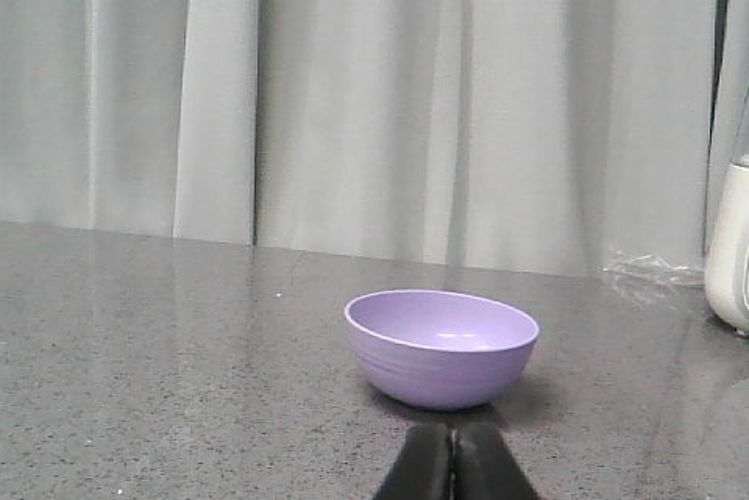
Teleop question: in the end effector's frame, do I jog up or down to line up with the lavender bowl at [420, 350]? down
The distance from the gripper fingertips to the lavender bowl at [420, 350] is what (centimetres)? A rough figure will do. around 35 cm
